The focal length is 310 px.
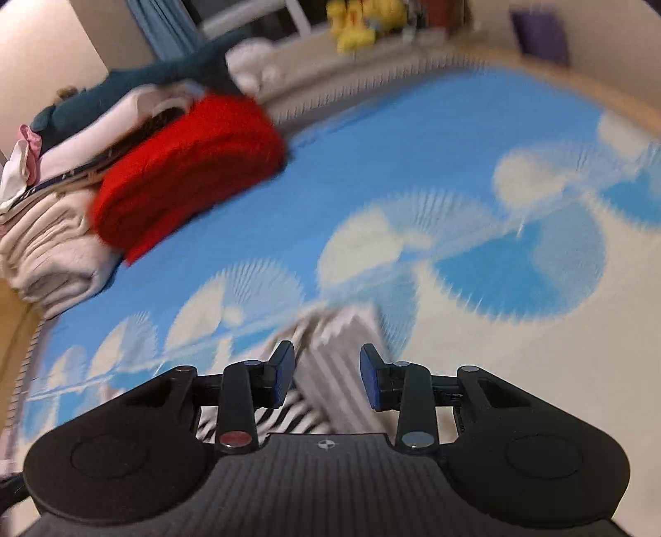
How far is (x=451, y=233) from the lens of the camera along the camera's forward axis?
39.7cm

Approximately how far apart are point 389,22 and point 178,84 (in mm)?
873

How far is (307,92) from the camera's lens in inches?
41.21

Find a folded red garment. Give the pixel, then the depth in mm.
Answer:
(190, 174), 666 mm

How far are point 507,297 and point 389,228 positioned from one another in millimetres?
209

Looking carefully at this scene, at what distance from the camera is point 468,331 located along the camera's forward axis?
0.982 ft

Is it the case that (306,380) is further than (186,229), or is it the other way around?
(186,229)

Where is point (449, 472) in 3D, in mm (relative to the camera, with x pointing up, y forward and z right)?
(-37, 47, 23)

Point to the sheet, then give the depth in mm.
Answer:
(372,165), 599 mm

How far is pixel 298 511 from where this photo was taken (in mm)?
39

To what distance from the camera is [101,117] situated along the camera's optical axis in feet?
2.055

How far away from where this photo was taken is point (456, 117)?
0.607 m

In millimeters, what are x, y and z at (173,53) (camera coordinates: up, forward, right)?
(1230, 1201, -848)

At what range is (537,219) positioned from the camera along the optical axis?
0.347 m

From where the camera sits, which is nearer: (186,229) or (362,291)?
(362,291)

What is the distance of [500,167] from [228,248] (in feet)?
1.768

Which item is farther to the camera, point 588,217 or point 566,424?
point 588,217

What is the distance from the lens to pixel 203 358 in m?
0.431

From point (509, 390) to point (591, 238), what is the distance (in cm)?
37.2
